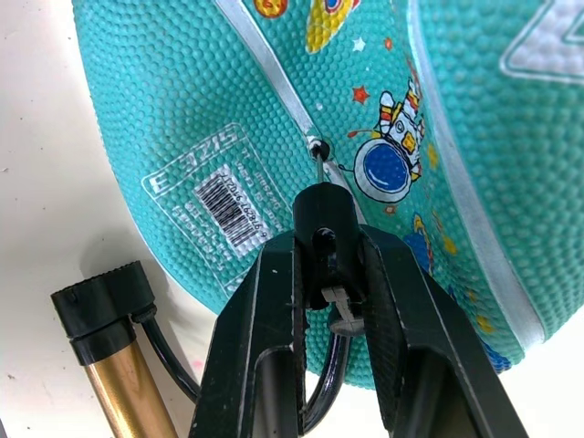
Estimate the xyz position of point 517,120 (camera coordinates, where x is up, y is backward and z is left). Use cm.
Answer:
(1.6, -6.0, -3.8)

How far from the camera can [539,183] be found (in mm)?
63

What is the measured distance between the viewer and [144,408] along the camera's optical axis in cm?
20.0

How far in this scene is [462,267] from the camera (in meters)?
0.08

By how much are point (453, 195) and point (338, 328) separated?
45 mm

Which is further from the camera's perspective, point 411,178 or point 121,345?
point 121,345

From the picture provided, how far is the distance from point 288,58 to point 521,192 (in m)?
0.08

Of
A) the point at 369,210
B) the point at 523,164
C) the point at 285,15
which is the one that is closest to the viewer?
the point at 523,164

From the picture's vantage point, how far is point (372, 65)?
0.12 metres

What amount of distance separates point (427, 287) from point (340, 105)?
0.08m

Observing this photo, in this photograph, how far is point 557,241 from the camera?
68 millimetres

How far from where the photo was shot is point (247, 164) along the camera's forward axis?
0.391 feet

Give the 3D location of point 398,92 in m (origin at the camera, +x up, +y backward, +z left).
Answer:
(0.041, -0.117, -0.034)

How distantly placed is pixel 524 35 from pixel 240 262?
0.09m

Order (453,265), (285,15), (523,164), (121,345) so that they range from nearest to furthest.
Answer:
(523,164) < (453,265) < (285,15) < (121,345)

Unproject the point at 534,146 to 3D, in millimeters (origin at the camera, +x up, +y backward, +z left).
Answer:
(12, -61, -41)

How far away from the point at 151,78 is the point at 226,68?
0.071ft

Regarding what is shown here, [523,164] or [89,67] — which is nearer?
[523,164]

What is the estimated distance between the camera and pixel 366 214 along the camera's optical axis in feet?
0.43

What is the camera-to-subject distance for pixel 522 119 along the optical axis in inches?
2.36

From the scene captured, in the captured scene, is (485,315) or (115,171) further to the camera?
(115,171)

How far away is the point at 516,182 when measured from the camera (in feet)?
0.21
